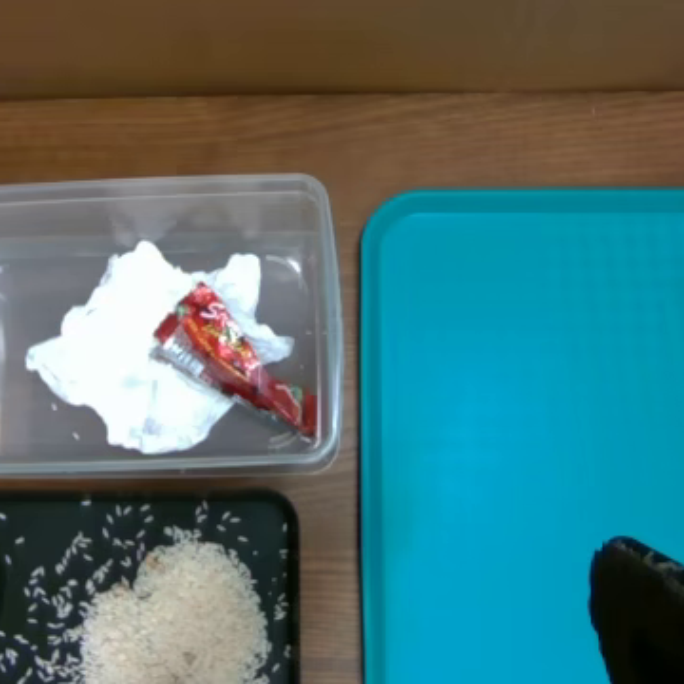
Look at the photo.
Relative to the jaws, the side-to-side position of the red wrapper @ (208,350) is 6.4 centimetres to the left.
Measured from the camera, the red wrapper @ (208,350) is 42.8 centimetres away.
